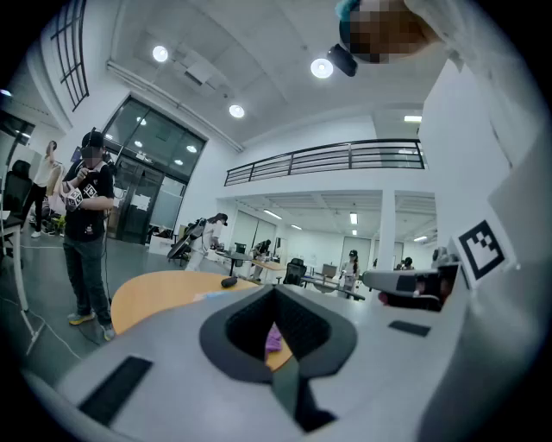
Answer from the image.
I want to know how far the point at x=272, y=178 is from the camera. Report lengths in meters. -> I'd estimate 3.477 m.
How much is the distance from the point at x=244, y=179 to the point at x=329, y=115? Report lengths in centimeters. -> Just about 337.3 cm.
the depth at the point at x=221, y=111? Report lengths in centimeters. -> Somewhere near 368.9 cm.
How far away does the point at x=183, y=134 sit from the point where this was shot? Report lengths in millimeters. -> About 3738 mm.
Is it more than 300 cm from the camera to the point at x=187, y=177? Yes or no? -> yes
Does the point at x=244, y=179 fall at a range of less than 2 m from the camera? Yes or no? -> no
